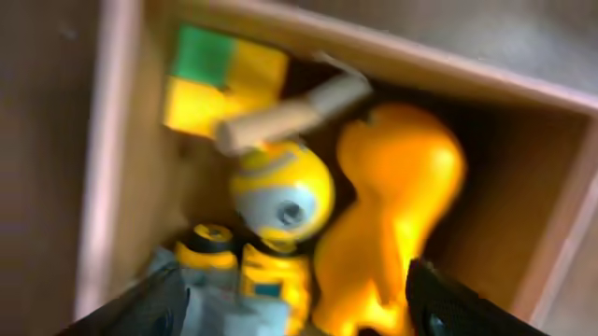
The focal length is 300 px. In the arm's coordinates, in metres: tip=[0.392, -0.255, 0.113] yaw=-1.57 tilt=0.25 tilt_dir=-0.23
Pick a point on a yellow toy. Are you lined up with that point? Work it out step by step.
Yellow toy: at (275, 269)
Where the gripper would land: (291, 206)
Offset right in the image ≈ -0.009 m
Offset up in the image ≈ -0.040 m
Image right, in the arm's axes = (cos(yaw), sin(yaw)) = (cos(-1.57), sin(-1.57)) = (0.001, -1.000)
Image up, in the arm's axes = (-sin(yaw), cos(yaw)) = (1.000, 0.001)
Move = offset right × image right + offset up × image up = -0.009 × (0.001, -1.000) + (-0.040) × (1.000, 0.001) = (-0.040, 0.009) m
New position = tip + move = (0.392, -0.255) + (-0.040, 0.009) = (0.352, -0.246) m
Distance to move = √((-0.040)² + 0.009²) = 0.041 m
Lined up (within 0.02 m)? 0.041 ≥ 0.02, so no
